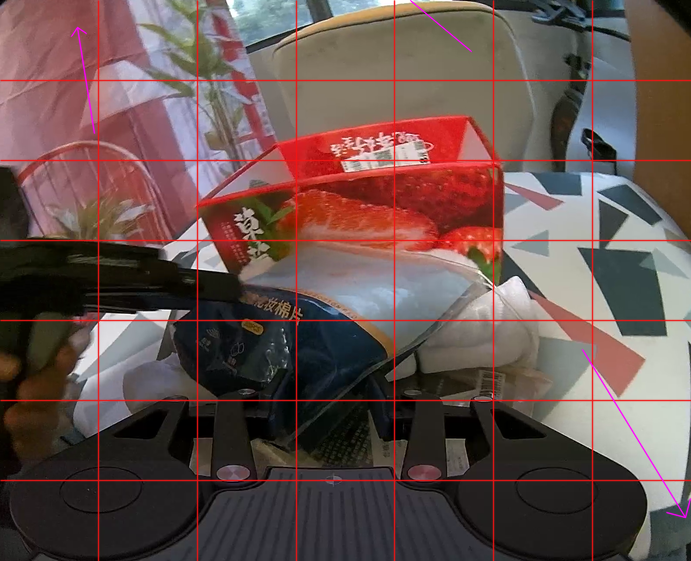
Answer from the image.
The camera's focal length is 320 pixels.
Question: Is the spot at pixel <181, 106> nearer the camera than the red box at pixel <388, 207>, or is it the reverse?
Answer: the red box at pixel <388, 207>

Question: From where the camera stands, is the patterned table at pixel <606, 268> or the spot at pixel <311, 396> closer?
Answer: the spot at pixel <311, 396>

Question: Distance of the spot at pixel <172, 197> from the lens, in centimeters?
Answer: ~65.0 cm

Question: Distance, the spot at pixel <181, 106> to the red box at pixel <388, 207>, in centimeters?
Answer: ~66.1 cm

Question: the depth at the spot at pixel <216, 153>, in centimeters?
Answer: ~75.8 cm

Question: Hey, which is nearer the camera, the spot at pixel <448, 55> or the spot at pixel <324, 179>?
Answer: the spot at pixel <324, 179>

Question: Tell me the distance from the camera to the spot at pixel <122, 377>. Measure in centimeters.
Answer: ~31.3 cm

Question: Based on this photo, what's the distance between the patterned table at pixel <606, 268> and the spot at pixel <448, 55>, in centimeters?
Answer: ~36.7 cm

